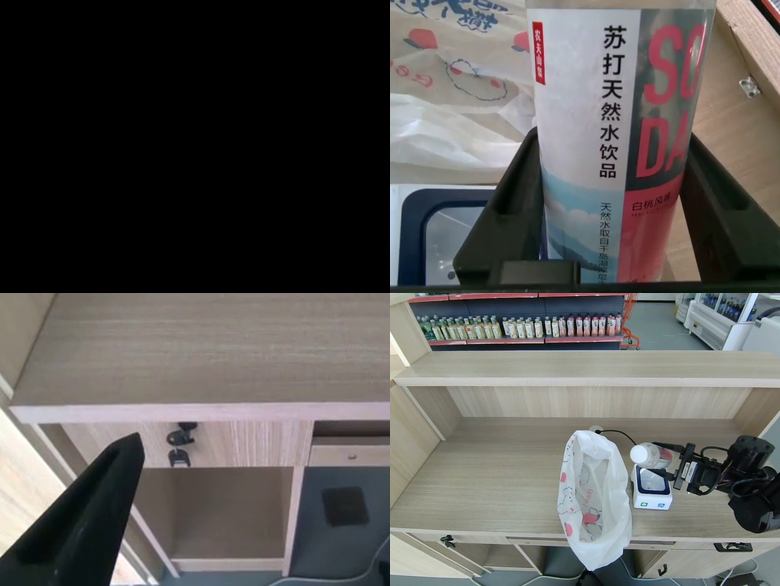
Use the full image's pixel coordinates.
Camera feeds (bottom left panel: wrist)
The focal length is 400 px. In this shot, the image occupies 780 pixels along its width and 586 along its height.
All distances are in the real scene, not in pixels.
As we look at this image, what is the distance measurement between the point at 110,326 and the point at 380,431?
0.353 m

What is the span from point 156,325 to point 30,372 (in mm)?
146

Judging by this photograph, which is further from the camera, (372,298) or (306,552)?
(306,552)

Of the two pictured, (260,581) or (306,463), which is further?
(260,581)

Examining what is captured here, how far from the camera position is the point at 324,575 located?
967 mm

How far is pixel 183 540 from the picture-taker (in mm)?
964

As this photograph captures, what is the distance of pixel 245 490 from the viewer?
101.4 centimetres

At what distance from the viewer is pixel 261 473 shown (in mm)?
1037

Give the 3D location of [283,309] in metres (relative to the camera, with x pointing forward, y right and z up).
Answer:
(0.491, 0.109, 0.157)

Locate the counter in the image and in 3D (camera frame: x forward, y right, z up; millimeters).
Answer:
[249,344], at (460, 63, 107)

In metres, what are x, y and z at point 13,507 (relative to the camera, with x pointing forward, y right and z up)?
(0.649, -0.267, -0.104)

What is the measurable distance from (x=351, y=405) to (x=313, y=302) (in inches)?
6.49

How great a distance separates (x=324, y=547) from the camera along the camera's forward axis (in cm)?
100.9

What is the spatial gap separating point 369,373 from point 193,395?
0.621ft

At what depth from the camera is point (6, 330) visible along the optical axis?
1.488ft

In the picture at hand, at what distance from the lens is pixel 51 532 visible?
96 millimetres

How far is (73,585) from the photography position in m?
0.089

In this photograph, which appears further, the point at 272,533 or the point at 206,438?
the point at 272,533
